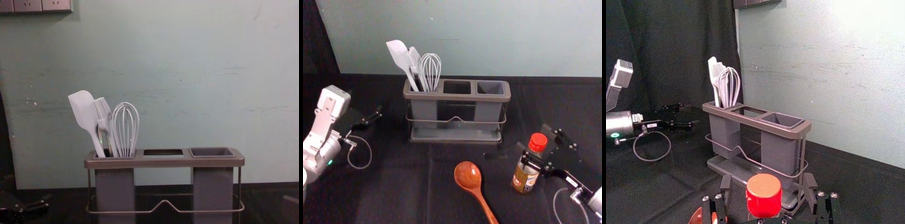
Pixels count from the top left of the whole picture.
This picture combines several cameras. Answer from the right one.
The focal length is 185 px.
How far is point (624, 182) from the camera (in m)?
0.403
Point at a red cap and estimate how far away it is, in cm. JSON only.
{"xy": [764, 193], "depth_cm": 13.9}
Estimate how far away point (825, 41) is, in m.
0.727
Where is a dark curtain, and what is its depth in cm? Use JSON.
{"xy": [676, 56], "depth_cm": 86.0}
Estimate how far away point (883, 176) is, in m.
0.408
